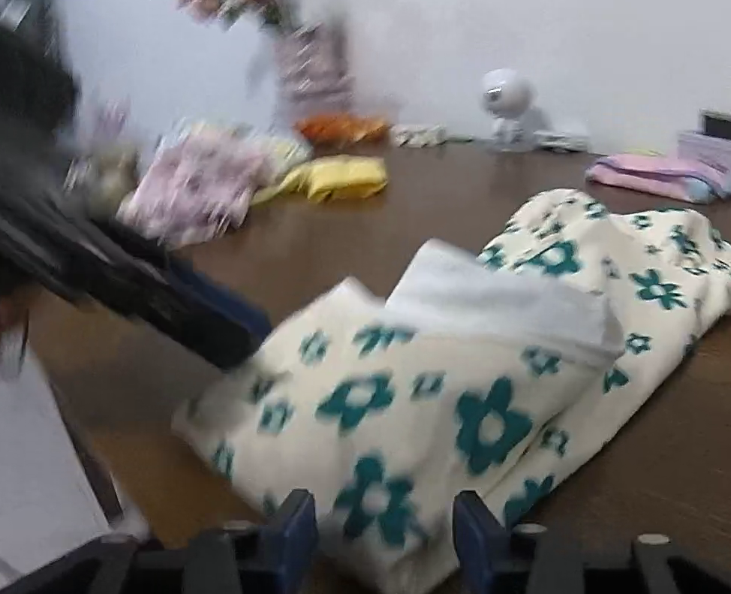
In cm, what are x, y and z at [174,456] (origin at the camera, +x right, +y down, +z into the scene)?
(-9.1, 7.3, 24.4)

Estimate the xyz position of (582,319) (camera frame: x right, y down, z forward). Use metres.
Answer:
(0.087, 0.008, 0.212)

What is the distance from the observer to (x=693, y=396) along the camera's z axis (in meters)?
0.239

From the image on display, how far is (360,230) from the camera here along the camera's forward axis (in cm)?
51.5

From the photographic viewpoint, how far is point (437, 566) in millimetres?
163

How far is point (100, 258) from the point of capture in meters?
0.204

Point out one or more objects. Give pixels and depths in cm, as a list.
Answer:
- garment (483, 369): 19.9 cm

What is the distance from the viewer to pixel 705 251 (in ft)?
1.127

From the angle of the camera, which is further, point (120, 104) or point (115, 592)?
point (120, 104)

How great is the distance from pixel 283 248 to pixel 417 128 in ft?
1.739

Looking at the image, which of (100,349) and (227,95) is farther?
(227,95)

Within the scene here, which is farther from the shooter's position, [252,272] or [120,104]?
[120,104]

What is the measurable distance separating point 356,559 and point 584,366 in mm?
117

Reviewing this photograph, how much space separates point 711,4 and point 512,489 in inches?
29.55

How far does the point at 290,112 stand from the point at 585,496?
1.101m

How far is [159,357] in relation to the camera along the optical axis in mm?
335

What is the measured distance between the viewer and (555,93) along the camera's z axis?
836 mm

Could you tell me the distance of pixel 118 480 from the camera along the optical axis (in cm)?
23.0
